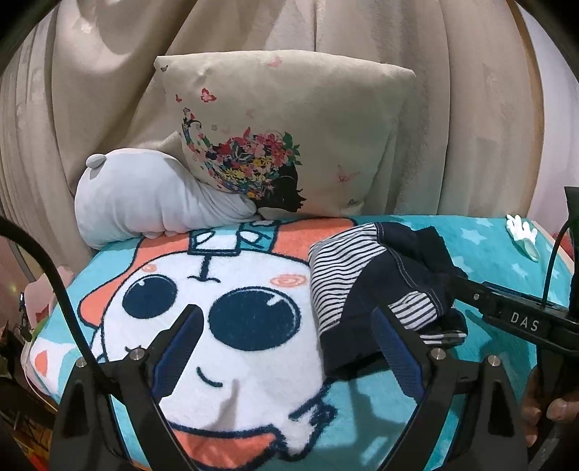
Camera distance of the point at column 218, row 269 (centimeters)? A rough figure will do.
30 cm.
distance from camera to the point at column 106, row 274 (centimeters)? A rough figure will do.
The point at column 106, row 274 sits about 31 cm away.
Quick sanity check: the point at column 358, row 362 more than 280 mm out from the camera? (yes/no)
No
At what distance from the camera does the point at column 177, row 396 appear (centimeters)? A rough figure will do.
Estimated at 15 cm.
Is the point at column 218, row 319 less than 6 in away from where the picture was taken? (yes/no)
No
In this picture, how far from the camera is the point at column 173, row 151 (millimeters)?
That's 364 mm.
